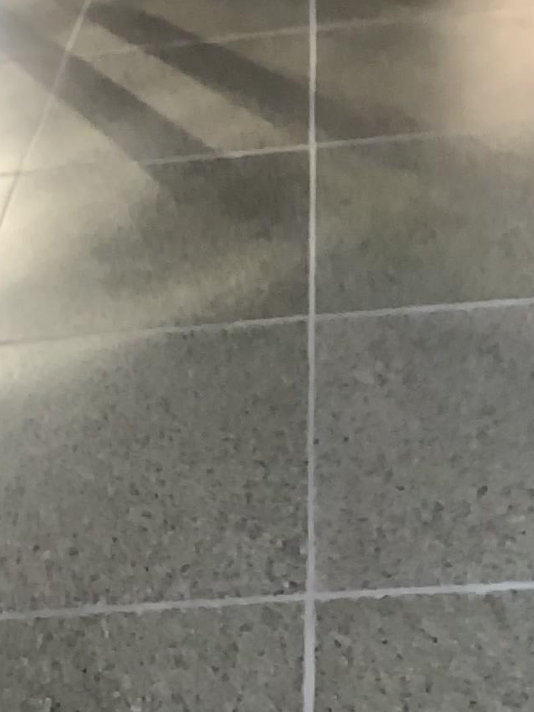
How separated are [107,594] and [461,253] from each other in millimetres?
1004

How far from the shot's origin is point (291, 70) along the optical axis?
341cm

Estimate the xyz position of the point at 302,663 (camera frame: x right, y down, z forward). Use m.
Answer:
(0.05, 0.41, 1.88)

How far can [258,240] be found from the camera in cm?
275

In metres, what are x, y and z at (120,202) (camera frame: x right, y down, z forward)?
(-0.32, -0.33, 2.95)

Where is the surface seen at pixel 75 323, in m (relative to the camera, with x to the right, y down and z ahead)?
(-0.36, -0.06, 2.60)

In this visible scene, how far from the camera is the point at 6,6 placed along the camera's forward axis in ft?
13.2

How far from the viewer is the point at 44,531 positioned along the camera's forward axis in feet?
7.05

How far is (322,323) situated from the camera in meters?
2.50

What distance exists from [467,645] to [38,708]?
577 millimetres

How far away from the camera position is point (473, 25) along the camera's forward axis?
347cm

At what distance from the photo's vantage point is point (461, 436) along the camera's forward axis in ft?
7.25

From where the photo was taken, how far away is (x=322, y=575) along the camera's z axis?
2.01 metres

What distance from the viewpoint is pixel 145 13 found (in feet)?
12.6
